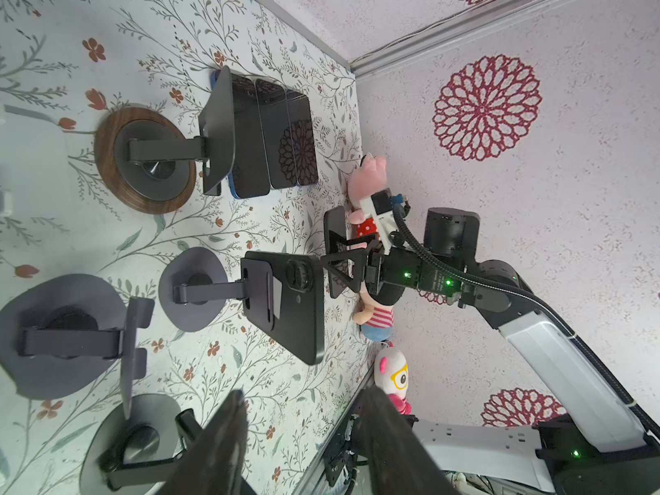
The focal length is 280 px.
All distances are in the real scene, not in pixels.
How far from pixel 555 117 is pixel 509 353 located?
1.700ft

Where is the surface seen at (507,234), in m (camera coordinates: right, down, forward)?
(0.417, -0.030, 0.690)

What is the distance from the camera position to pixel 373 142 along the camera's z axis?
2.578 ft

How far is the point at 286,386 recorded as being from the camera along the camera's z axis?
0.43 m

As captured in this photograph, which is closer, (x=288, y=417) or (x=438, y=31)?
(x=288, y=417)

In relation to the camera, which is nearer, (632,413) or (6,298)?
(6,298)

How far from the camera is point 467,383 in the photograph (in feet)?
2.62

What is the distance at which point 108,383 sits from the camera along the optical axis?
0.22 meters

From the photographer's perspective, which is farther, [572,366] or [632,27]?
[632,27]

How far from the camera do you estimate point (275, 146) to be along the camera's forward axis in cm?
41.3

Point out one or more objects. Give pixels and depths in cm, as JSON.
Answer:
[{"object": "grey disc-based stand", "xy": [176, 317], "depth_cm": 27.7}]

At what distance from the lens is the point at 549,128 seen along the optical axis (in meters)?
0.62

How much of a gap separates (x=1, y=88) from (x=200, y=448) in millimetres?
267

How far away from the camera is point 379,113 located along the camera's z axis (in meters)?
0.76

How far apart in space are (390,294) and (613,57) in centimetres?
58.9

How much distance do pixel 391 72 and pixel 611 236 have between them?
59.2cm

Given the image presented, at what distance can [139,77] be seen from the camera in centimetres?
25.1

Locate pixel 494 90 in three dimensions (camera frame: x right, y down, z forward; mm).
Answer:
(363, -328, 645)
